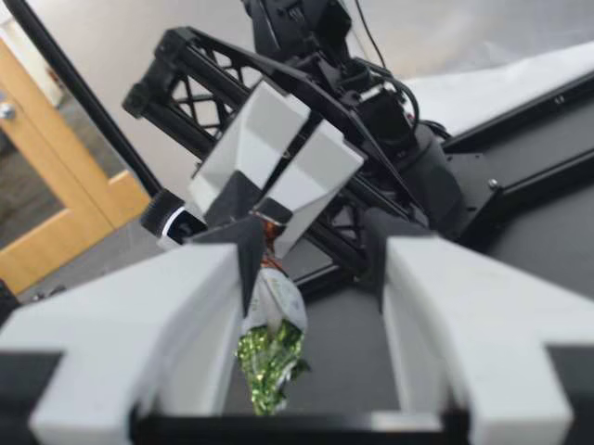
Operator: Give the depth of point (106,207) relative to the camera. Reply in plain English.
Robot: I'd say 355.6 centimetres.
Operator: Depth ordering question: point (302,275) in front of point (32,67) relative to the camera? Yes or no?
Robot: Yes
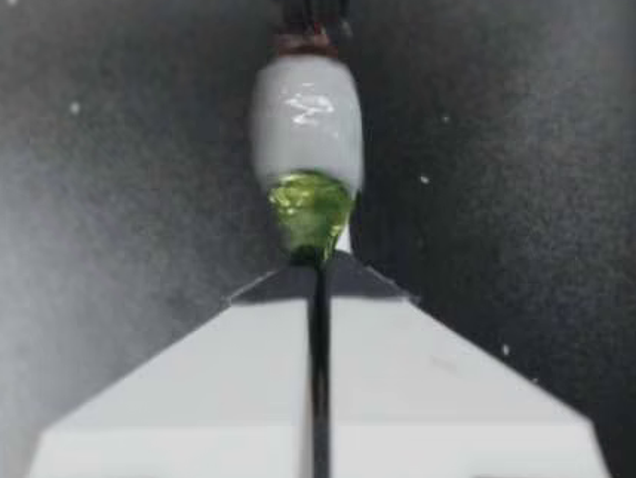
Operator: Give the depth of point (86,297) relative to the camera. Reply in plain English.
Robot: I'd say 35.8 centimetres.
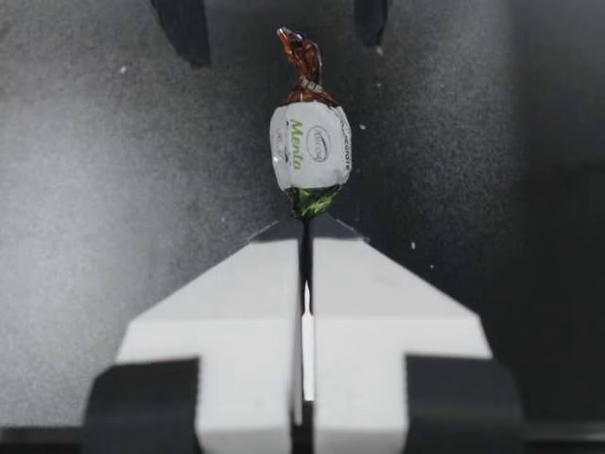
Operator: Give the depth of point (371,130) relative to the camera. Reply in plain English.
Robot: I'd say 34.2 centimetres.
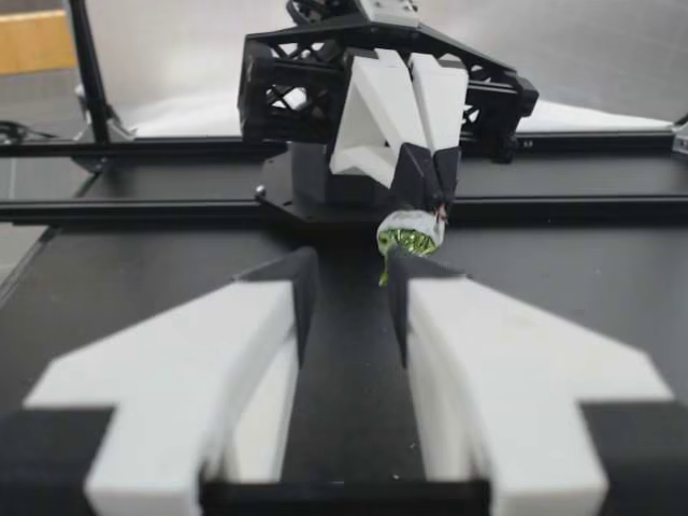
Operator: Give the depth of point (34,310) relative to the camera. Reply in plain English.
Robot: I'd say 57.3 centimetres.
